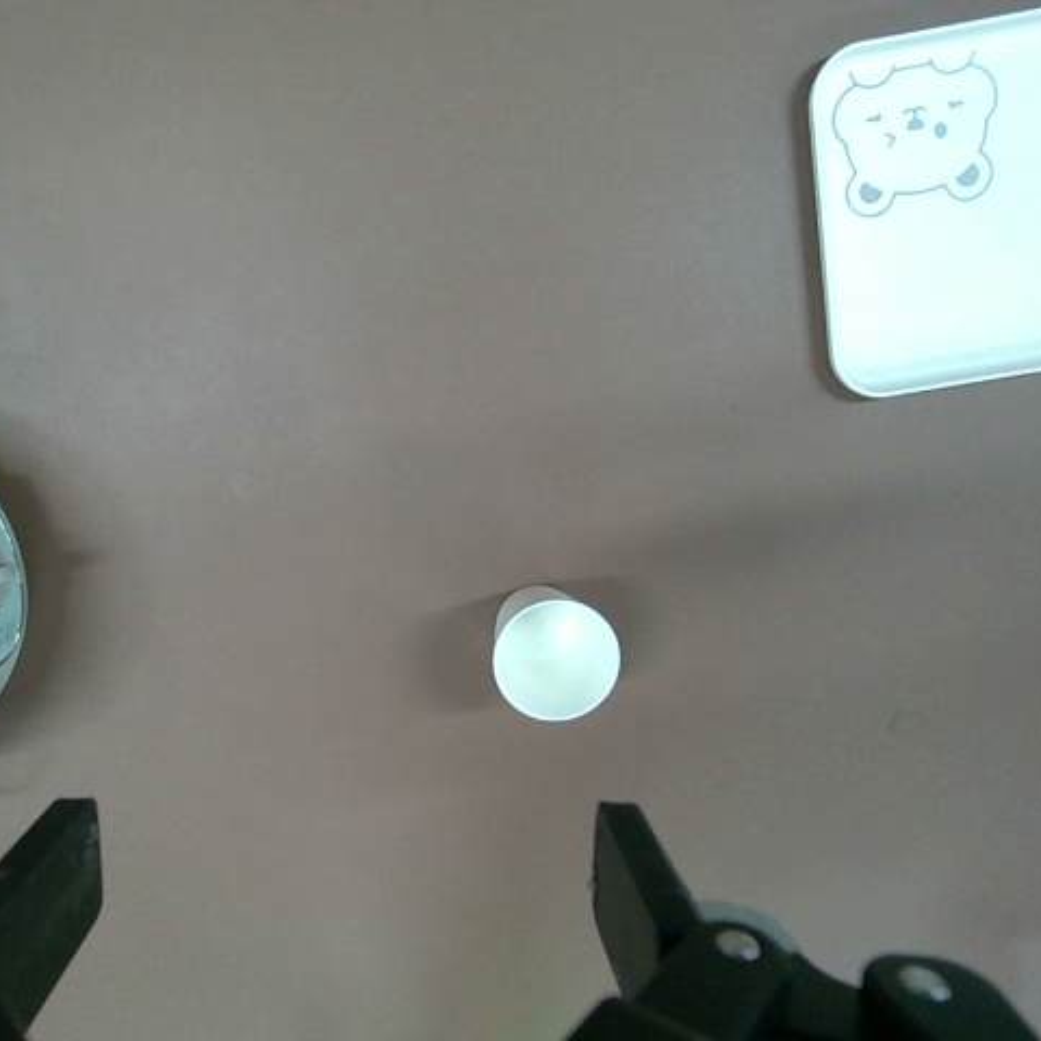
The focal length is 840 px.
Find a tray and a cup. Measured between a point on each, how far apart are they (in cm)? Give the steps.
Tray: at (948, 131), depth ≈ 53.3 cm
Cup: at (558, 656), depth ≈ 51.9 cm
Gap across the image ≈ 41.9 cm
Depth gap = 53.3 − 51.9 = 1.4 cm
Straight-line distance = √(gap across the image² + depth gap²) = √(41.9² + 1.4²) = 41.9 cm
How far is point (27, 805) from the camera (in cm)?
62.5
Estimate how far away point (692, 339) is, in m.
0.560
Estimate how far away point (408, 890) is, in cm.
62.8
